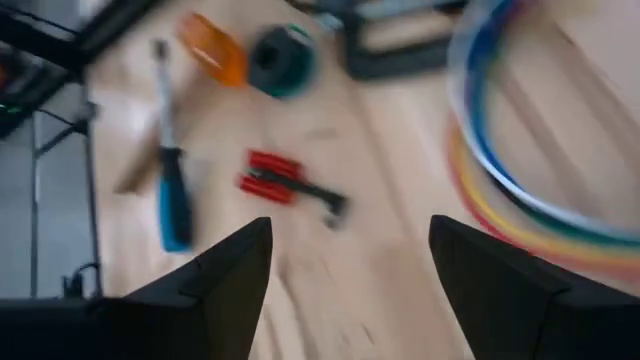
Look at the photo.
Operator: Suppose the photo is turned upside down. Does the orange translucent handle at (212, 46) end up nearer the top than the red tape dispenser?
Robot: No
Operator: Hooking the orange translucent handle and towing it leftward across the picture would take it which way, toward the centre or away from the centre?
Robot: Away from the centre
